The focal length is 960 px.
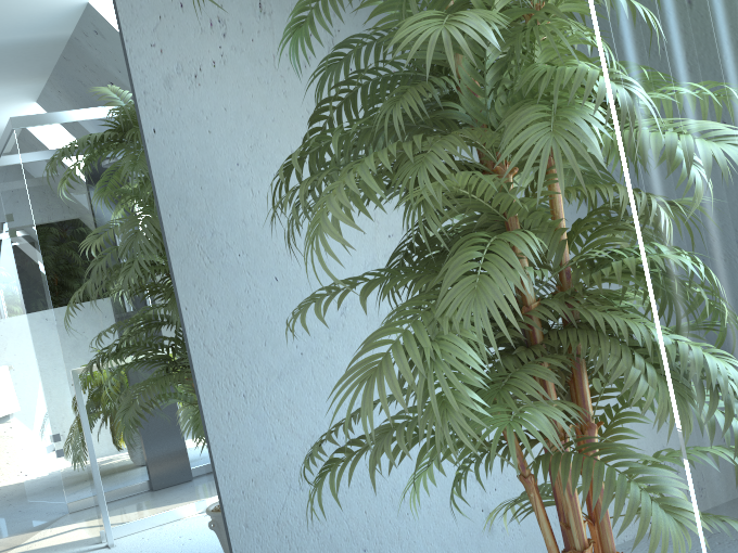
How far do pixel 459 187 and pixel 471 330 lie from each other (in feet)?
0.84

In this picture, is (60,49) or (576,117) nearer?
(576,117)

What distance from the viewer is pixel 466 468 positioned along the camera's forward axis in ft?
6.22

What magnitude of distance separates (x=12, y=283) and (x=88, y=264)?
0.65 feet

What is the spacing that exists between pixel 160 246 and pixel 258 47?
65 cm

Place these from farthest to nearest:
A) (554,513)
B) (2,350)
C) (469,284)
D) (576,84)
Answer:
(554,513) > (2,350) > (469,284) > (576,84)

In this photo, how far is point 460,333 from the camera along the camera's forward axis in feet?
4.96

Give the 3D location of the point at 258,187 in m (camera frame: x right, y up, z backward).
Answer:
(-0.31, 0.25, -2.72)

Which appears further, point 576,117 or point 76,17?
point 76,17

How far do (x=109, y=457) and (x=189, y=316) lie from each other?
427 mm

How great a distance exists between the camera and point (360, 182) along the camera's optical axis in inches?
64.7

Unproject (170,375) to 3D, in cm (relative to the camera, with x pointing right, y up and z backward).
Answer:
(-53, -27, -258)

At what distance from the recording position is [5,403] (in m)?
2.38

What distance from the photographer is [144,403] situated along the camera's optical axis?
254 cm

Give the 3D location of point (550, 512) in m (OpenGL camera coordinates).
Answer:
(0.57, -0.75, -3.07)

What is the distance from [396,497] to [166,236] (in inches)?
39.9

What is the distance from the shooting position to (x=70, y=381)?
96.8 inches

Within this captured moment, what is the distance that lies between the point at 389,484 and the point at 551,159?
53.7 inches

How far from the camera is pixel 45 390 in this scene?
2.43 meters

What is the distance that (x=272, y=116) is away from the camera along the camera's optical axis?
9.03 ft

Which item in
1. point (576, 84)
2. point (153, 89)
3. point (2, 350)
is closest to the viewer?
point (576, 84)

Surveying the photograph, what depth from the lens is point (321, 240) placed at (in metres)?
1.45

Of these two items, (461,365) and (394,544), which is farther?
(394,544)
